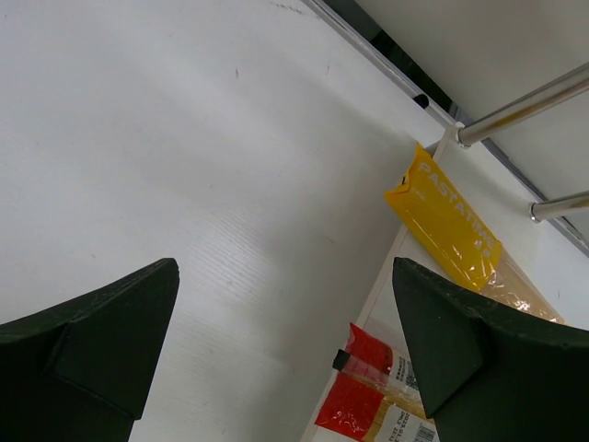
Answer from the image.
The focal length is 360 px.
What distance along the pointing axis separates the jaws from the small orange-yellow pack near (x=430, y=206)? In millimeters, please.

177 millimeters

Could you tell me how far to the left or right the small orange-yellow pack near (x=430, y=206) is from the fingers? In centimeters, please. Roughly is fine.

Right by 15 centimeters

